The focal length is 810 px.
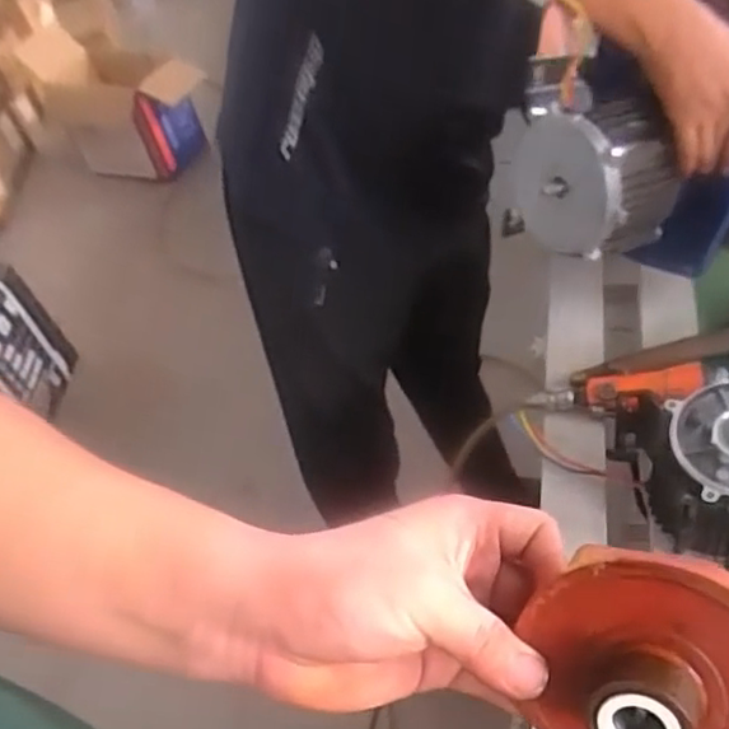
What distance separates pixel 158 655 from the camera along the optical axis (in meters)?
0.337

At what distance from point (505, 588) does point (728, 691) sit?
0.110 metres

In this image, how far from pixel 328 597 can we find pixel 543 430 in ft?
1.721

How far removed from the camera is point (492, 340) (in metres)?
1.926

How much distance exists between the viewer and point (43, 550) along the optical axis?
346 millimetres

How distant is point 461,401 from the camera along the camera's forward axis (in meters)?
1.147

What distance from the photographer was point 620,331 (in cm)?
93.9

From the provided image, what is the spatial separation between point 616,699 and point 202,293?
2287 mm

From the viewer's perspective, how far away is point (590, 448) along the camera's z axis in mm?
764

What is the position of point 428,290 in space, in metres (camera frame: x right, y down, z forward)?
(0.088, -0.089, 1.062)

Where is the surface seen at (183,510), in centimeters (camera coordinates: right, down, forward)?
(-7.0, 6.1, 34.6)

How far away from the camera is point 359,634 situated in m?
0.300

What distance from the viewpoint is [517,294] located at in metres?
1.866

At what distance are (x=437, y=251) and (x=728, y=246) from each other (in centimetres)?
36.8

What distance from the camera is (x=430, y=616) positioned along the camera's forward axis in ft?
0.975

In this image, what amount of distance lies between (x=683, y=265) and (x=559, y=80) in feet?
0.695

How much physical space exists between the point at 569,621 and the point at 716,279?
72.2cm

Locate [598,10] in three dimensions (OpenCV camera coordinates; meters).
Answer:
(0.194, -0.283, 0.676)
